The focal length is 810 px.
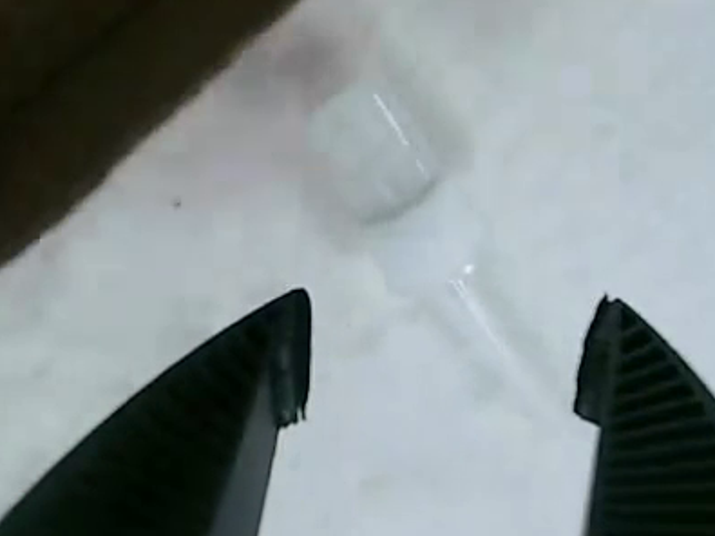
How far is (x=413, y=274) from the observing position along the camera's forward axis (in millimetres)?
179

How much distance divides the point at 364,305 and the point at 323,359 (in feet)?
0.050

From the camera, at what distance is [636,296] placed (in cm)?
19.6

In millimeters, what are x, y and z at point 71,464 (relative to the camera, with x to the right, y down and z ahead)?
(-34, 23, 98)

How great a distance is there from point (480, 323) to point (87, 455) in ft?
0.351

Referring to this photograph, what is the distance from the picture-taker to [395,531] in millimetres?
203

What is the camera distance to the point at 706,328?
20.5 centimetres

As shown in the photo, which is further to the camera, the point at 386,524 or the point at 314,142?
the point at 386,524

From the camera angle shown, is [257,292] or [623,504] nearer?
[623,504]

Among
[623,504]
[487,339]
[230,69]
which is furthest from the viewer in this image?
[487,339]

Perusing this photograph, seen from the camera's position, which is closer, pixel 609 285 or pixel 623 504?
pixel 623 504

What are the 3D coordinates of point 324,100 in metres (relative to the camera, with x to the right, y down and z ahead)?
(-0.006, -0.033, 0.160)

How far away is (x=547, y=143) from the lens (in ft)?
0.575

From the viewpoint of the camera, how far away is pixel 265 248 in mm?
169

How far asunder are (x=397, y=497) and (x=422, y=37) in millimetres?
108

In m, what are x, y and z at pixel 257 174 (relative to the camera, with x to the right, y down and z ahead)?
(-0.020, -0.019, 0.164)

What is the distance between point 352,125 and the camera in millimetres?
164

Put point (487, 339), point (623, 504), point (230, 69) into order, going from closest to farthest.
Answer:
point (623, 504) → point (230, 69) → point (487, 339)

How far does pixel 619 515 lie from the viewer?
0.298 ft

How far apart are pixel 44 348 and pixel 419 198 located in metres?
0.082

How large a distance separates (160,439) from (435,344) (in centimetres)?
9.3

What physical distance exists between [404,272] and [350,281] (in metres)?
0.012

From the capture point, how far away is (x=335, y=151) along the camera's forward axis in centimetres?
16.5
